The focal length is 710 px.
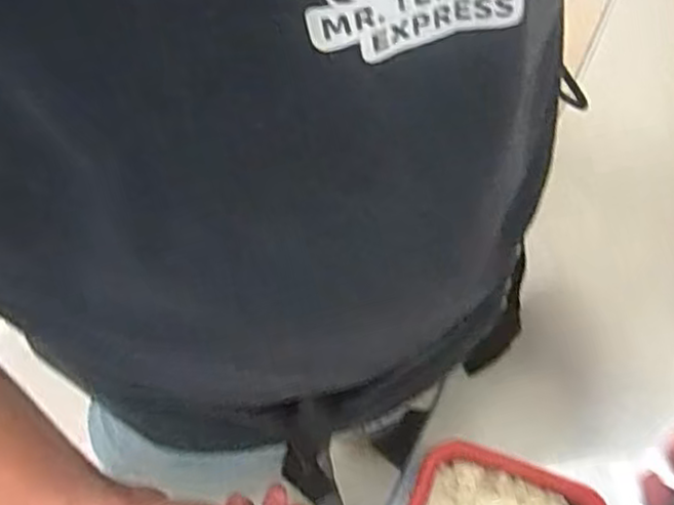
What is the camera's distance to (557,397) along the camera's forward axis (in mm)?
791

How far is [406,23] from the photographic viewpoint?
206mm

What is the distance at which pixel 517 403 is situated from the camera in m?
0.827

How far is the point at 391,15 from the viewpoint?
20.2 centimetres
